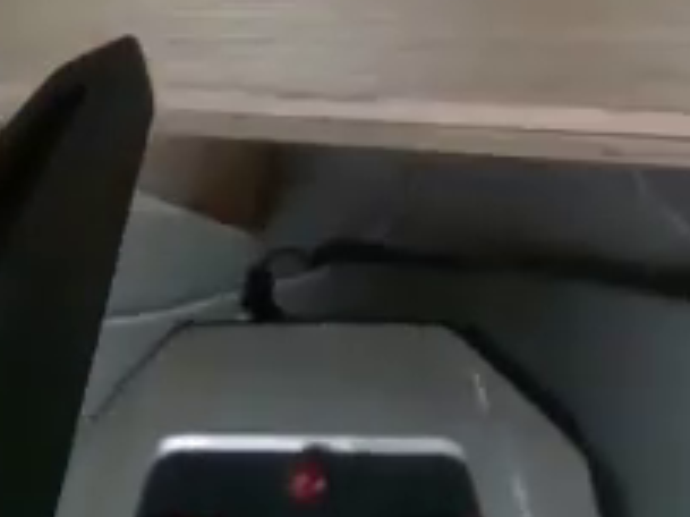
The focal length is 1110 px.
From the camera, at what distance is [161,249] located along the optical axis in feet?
3.727

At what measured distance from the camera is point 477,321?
1040 millimetres

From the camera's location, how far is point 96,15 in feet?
1.318

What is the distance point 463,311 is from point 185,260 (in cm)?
28.1

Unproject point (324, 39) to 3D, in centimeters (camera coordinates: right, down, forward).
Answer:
(-0.6, -7.4, 37.6)

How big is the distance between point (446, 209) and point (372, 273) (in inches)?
3.70

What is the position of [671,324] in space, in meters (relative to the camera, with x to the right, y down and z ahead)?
(0.296, 0.060, 0.990)

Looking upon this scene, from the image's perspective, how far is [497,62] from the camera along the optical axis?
14.03 inches

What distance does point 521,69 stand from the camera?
0.354 meters

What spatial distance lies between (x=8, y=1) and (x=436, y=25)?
6.31 inches

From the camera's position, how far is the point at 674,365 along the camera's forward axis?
0.984 m

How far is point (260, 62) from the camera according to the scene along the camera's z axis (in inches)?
15.01

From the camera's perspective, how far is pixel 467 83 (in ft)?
1.174

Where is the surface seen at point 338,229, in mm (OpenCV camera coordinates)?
(-3, -29, 1095)

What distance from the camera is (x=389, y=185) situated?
1091 millimetres
